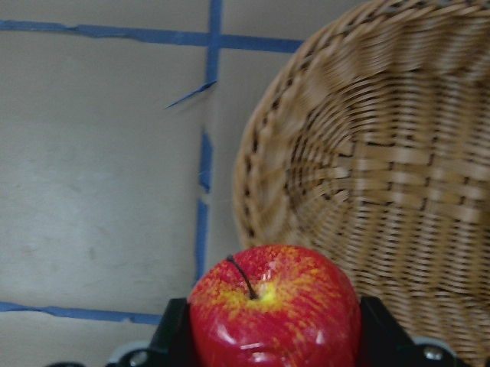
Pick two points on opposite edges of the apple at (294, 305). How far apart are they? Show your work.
Real size ≈ 6.3 cm
Edges: (190, 305), (359, 305)
Size in pixels = 359 − 190 = 169 px
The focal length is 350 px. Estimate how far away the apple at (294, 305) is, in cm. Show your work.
Distance from the camera = focal length × real size ÷ size in pixels = 350 × 6.3 ÷ 169 = 13.0 cm
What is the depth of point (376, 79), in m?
0.267
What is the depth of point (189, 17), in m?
0.267
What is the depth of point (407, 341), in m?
0.107
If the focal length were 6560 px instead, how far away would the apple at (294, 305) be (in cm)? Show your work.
Distance from the camera = focal length × real size ÷ size in pixels = 6560 × 6.3 ÷ 169 = 244.5 cm
